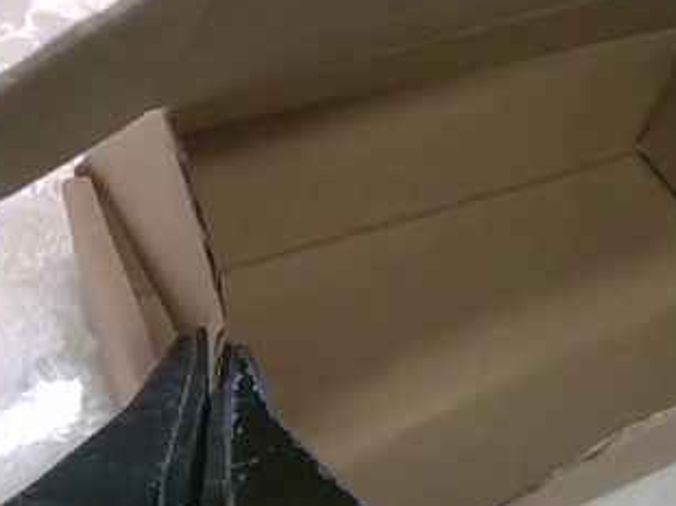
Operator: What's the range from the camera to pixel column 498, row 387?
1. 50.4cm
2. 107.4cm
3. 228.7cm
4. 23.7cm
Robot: 4
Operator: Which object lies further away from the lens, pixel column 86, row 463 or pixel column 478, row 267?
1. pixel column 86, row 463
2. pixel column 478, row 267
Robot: 2
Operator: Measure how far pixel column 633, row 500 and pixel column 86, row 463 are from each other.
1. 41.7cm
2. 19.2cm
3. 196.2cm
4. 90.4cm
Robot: 2
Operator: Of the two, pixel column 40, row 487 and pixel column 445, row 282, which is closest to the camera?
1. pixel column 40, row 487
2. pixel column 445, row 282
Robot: 1
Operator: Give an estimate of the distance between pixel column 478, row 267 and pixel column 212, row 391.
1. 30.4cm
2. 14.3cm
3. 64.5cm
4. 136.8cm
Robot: 2
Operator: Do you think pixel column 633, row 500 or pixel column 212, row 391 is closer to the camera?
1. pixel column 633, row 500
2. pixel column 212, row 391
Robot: 2
